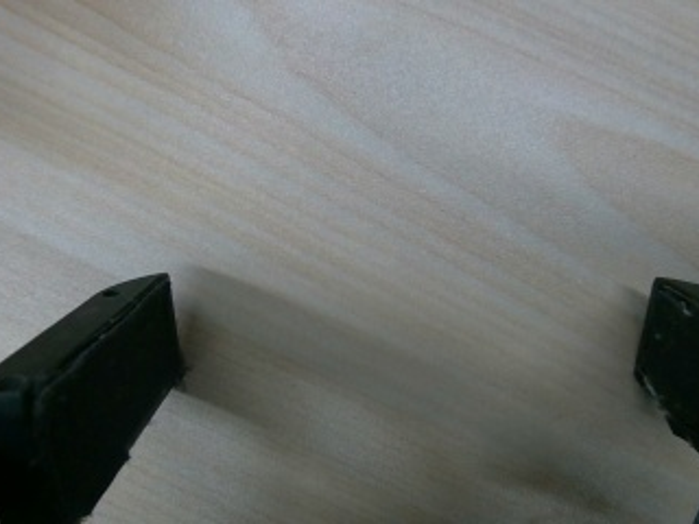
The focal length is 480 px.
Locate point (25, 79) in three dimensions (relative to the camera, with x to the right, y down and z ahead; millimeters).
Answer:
(-67, -37, 99)

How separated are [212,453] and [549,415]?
0.070 meters

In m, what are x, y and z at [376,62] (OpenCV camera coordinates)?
(0.006, -0.041, 0.096)

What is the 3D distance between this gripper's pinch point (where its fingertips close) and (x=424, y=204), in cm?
2.4

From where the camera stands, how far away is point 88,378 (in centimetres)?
6.2

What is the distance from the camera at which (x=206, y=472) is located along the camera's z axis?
99 mm

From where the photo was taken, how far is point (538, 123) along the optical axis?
0.095 metres

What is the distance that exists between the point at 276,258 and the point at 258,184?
0.051 feet

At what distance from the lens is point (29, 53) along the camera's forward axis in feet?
0.324

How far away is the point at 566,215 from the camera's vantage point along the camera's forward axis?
0.095 metres

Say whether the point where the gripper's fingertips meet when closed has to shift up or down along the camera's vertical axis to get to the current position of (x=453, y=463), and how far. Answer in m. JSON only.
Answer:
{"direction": "down", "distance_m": 0.035}

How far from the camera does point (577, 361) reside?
96 millimetres

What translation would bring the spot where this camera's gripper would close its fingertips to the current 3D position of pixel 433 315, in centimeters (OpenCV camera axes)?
(0.5, 0.5, -1.5)

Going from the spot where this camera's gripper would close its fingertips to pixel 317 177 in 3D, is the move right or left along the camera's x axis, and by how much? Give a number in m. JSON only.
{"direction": "left", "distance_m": 0.019}

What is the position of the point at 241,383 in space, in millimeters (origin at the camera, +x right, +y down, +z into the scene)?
(-22, 25, 99)

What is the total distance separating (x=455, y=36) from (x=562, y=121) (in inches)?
1.09

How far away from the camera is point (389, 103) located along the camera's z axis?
96mm

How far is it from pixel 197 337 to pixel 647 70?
0.351 ft

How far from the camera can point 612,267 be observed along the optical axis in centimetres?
9.5

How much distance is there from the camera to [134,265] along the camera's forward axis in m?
0.099

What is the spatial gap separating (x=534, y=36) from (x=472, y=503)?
0.318 feet

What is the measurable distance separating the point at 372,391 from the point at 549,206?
0.052 m
